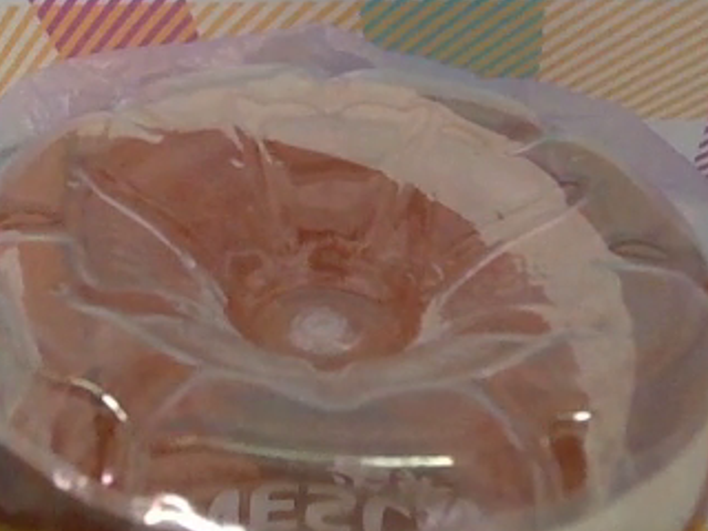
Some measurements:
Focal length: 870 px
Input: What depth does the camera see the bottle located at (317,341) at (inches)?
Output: About 3.2 in
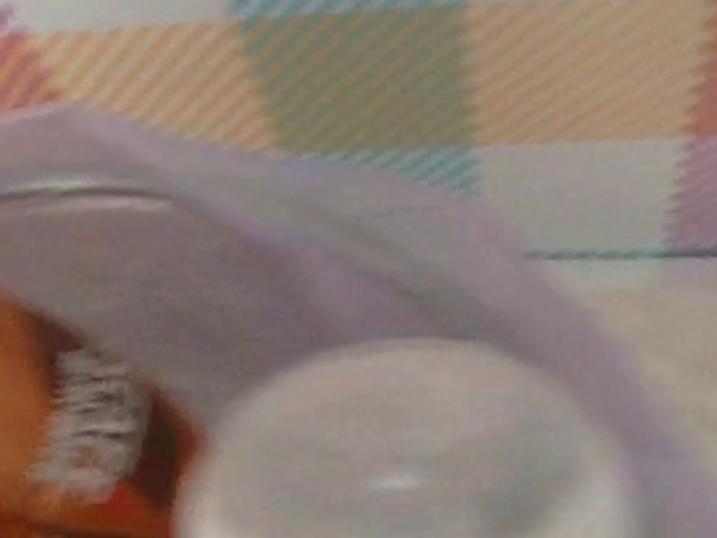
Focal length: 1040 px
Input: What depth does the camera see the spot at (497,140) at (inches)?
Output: About 17.8 in
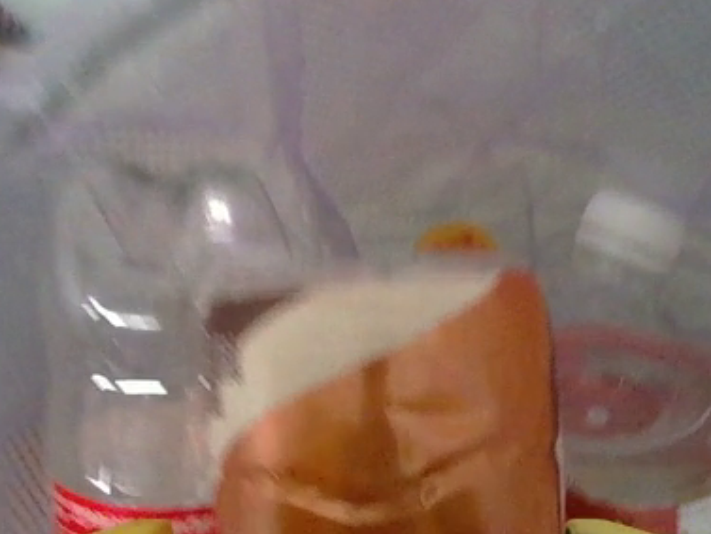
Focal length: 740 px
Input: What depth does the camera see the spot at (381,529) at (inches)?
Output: About 3.9 in
